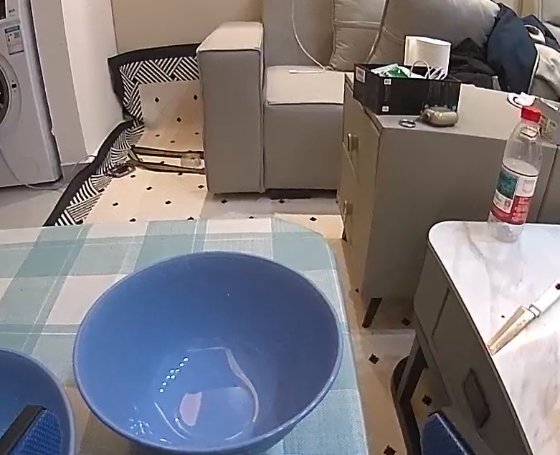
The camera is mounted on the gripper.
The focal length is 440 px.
| sensor-to-point at (130, 309) distance | 0.30m. |
| deeper object, the point at (171, 410) vs the point at (534, 402) | The point at (534, 402). |
| the point at (198, 200) distance to camera | 1.49m. |
| range to the point at (459, 11) | 1.29m. |
| d(the point at (171, 410), the point at (459, 11)) | 1.50m. |
| depth of the point at (471, 4) | 1.29m. |
